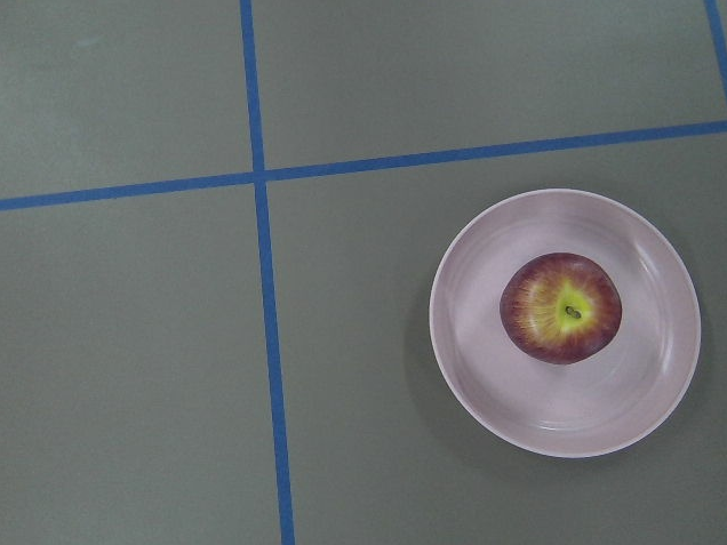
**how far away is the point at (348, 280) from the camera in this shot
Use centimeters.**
About 43.0 cm

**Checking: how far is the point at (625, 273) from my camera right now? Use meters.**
About 0.414 m

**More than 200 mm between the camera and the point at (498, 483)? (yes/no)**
Yes

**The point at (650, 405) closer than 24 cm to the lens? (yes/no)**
No

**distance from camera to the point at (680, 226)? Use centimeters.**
About 42.5 cm

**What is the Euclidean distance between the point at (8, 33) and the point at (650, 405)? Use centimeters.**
About 62.4 cm

